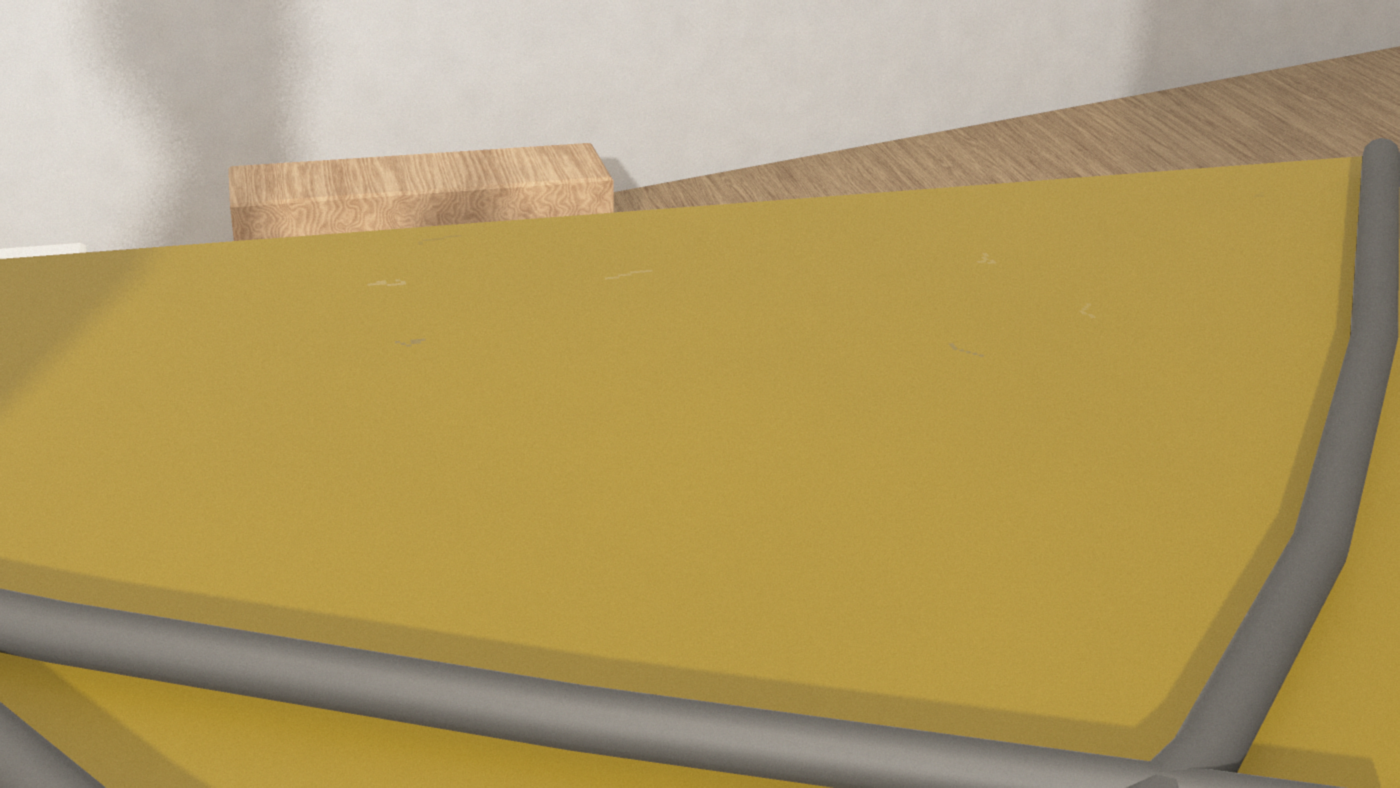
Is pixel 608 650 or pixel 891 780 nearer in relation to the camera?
pixel 891 780

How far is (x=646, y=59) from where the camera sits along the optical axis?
2.708 metres

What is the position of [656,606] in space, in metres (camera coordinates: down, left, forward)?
(0.023, 0.005, 0.187)

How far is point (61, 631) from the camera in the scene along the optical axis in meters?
0.172

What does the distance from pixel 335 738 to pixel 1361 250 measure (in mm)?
182

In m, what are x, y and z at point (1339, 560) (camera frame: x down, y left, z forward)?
(0.019, -0.071, 0.190)

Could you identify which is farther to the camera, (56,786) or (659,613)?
(659,613)

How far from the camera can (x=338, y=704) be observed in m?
0.167

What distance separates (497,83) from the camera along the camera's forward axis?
8.507 feet

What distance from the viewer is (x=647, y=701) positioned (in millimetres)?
162

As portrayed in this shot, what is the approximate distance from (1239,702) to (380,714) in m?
0.083

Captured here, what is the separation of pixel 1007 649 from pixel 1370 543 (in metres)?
0.052

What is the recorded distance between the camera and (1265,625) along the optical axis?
0.176 metres

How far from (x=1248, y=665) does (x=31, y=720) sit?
0.120m

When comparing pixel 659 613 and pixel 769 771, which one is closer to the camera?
pixel 769 771

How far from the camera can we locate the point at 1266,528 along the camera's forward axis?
0.671ft

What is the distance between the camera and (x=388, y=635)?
7.15 inches

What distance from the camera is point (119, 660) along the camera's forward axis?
0.561 feet

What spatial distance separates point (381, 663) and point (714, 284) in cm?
11.1

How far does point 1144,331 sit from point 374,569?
0.400ft

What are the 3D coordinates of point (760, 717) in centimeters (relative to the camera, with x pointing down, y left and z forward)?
(3.0, -0.6, 16.1)
